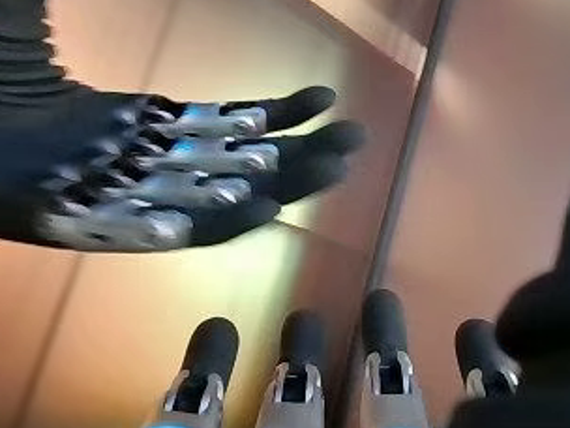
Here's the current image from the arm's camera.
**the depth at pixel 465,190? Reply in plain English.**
Pixel 465,190 lies at roughly 108 centimetres from the camera.

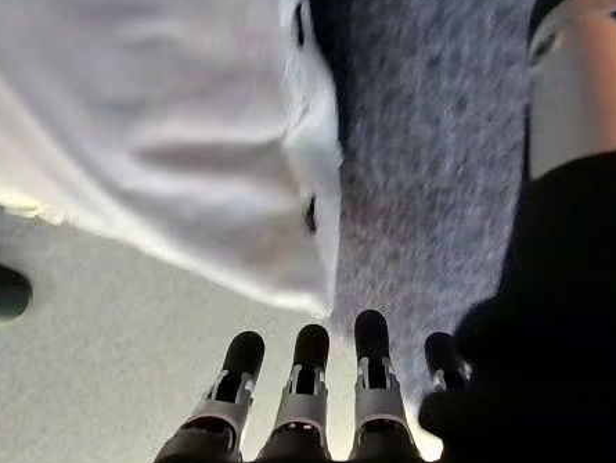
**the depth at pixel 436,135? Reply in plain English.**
Pixel 436,135 lies at roughly 18 centimetres from the camera.

